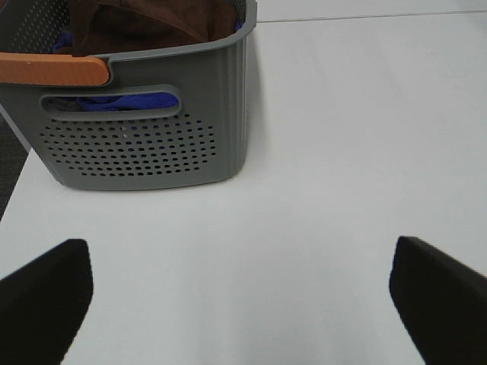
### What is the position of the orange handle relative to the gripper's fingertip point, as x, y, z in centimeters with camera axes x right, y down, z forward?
-14.6, -10.6, 17.4

